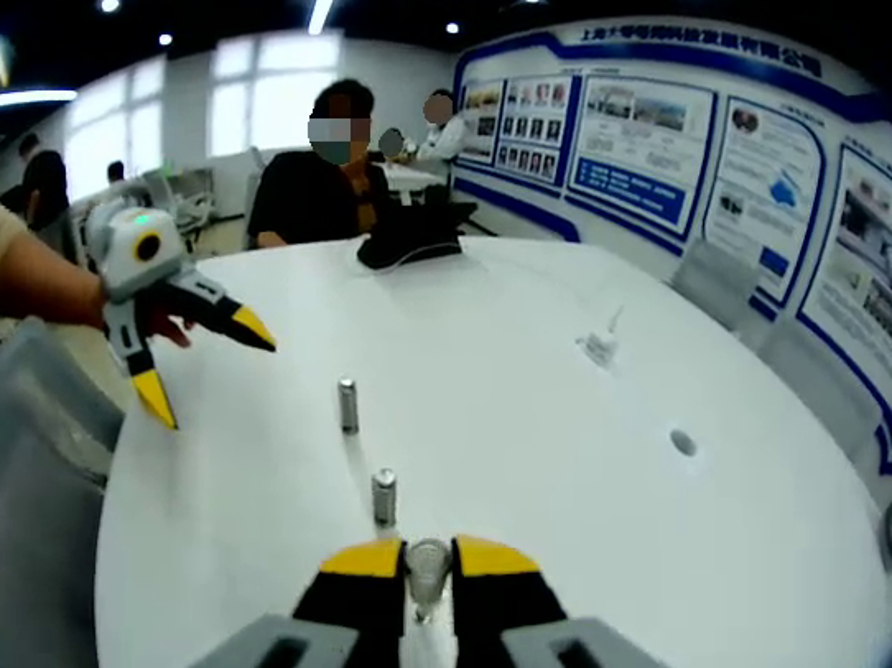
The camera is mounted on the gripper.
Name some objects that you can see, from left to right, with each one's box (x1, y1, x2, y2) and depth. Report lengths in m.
grey chair: [244, 146, 267, 250]; 2.364 m
blue white wall poster: [459, 81, 504, 165]; 3.025 m
blue white wall poster: [495, 76, 573, 184]; 2.373 m
blue white wall poster: [571, 76, 713, 237]; 1.599 m

